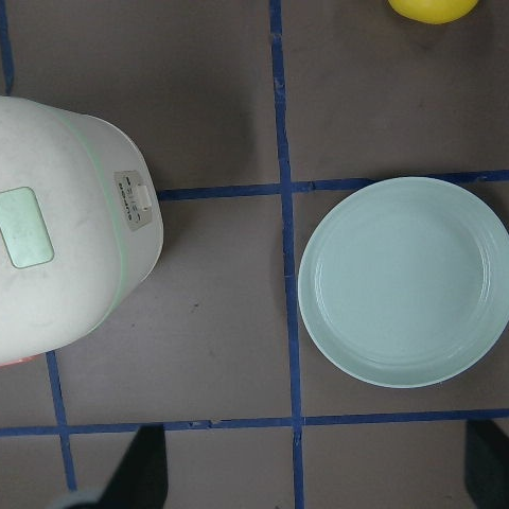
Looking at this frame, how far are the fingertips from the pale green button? 21.9 centimetres.
